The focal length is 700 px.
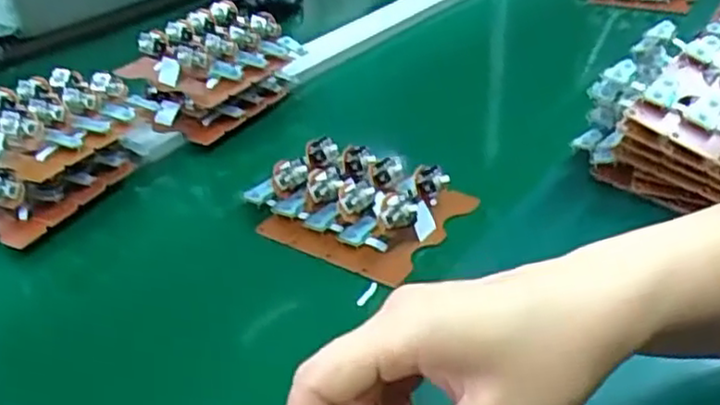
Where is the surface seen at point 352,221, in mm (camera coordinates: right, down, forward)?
(-5, 13, 489)

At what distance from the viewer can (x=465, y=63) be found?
45.93 inches

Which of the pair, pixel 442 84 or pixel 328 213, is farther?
pixel 442 84

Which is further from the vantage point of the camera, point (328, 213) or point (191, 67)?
point (191, 67)

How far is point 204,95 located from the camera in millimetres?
631

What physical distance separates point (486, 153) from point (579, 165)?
3.366ft

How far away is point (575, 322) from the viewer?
24.9cm

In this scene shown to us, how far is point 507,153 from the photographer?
5.358 feet

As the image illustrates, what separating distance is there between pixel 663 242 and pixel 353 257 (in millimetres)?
229

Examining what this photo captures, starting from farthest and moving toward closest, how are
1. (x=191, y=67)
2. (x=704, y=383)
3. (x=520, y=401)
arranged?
(x=191, y=67)
(x=704, y=383)
(x=520, y=401)

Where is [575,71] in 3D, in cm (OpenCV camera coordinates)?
(45.8, -27.9, 150.0)

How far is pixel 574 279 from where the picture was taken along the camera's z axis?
0.891ft

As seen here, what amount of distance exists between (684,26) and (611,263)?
0.74 meters

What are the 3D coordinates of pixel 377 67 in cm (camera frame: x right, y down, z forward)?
(2.3, -17.9, 92.9)

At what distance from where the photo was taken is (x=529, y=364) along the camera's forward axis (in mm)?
247

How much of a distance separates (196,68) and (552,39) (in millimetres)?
876

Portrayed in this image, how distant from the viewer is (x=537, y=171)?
175.2 cm

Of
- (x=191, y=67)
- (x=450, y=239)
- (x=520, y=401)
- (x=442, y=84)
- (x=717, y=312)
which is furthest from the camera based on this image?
(x=442, y=84)

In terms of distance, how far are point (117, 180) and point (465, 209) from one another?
27.8cm

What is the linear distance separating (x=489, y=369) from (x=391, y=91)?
852 millimetres

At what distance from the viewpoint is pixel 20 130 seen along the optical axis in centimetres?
50.4

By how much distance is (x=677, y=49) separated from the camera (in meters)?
0.53
